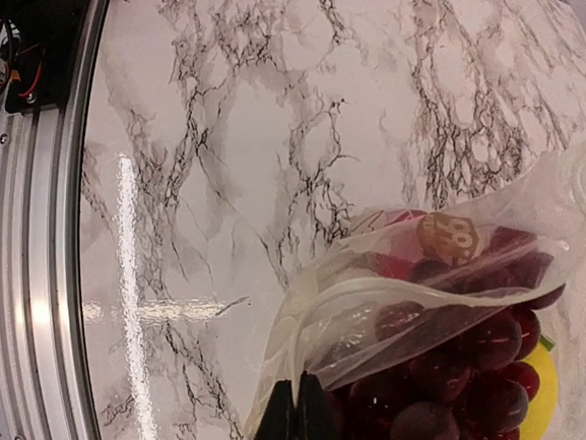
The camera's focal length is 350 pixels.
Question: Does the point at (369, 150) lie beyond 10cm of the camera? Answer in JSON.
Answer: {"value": true}

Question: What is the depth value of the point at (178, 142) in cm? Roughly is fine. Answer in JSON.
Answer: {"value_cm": 27}

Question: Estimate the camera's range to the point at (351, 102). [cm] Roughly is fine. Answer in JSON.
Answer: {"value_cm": 29}

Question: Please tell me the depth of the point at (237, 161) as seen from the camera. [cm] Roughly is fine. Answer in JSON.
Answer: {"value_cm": 27}

